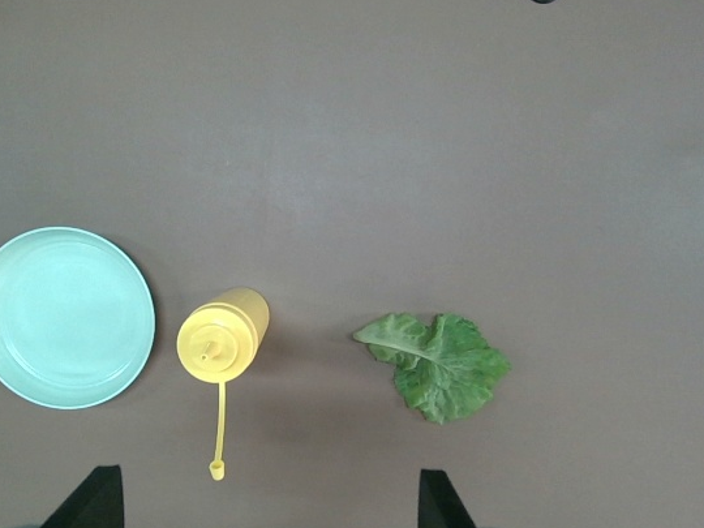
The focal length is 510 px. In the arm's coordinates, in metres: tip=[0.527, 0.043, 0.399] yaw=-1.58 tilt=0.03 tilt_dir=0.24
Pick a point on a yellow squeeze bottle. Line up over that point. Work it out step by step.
Yellow squeeze bottle: at (222, 338)
Going straight down, the gripper lands at: (299, 321)
Gap right in the picture: about -0.057 m
Gap up in the picture: about 0.009 m (as if seen from straight overhead; perspective puts the point's pixel below the landing spot)
Picture right, in the arm's axes = (cos(yaw), sin(yaw)) = (cos(-1.58), sin(-1.58)) = (-0.009, -1.000)
Picture up, in the arm's axes = (-sin(yaw), cos(yaw)) = (1.000, -0.009)
Move = gap right * picture right + gap up * picture up = -0.057 * (-0.009, -1.000) + 0.009 * (1.000, -0.009) = (0.010, 0.057) m
Goal = tip + move = (0.527, 0.043) + (0.010, 0.057) = (0.537, 0.100) m
Length of the move = sqrt(0.010^2 + 0.057^2) = 0.058 m
Lined up before the move (within 0.02 m)? 0.058 >= 0.02, so no
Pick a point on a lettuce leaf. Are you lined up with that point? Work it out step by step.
Lettuce leaf: at (438, 364)
Going straight down, the gripper lands at: (299, 321)
Gap right in the picture: about 0.151 m
Gap up in the picture: about -0.047 m
Picture right, in the arm's axes = (cos(yaw), sin(yaw)) = (cos(-1.58), sin(-1.58)) = (-0.009, -1.000)
Picture up, in the arm's axes = (-sin(yaw), cos(yaw)) = (1.000, -0.009)
Move = gap right * picture right + gap up * picture up = 0.151 * (-0.009, -1.000) + (-0.047) * (1.000, -0.009) = (-0.048, -0.151) m
Goal = tip + move = (0.527, 0.043) + (-0.048, -0.151) = (0.479, -0.108) m
Length of the move = sqrt((-0.048)^2 + (-0.151)^2) = 0.158 m
Lined up (within 0.02 m)? 0.158 >= 0.02, so no
